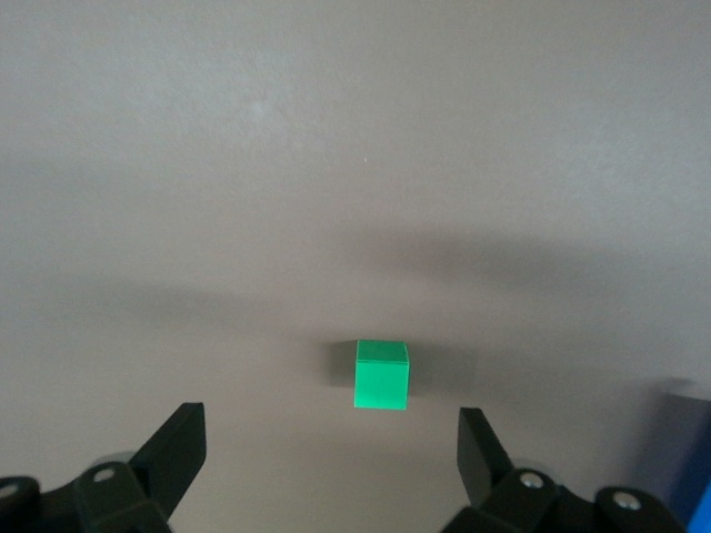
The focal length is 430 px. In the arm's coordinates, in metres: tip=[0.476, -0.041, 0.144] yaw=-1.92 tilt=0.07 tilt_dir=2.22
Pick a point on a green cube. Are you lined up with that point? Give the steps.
Green cube: pixel (381, 375)
Where the gripper would land: (352, 330)
Error right in the image ≈ 0.019 m
Error up in the image ≈ -0.018 m
Image right, in the arm's axes = (cos(yaw), sin(yaw)) = (cos(-1.92), sin(-1.92)) = (-0.342, -0.940)
Image up, in the arm's axes = (-sin(yaw), cos(yaw)) = (0.940, -0.342)
Move = error right · image right + error up · image up = 0.019 · (-0.342, -0.940) + (-0.018) · (0.940, -0.342) = (-0.023, -0.012) m
Goal = tip + move = (0.476, -0.041) + (-0.023, -0.012) = (0.453, -0.053) m
Length of the move = √((-0.023)² + (-0.012)²) = 0.026 m
Lined up (within 0.02 m)? 0.026 ≥ 0.02, so no
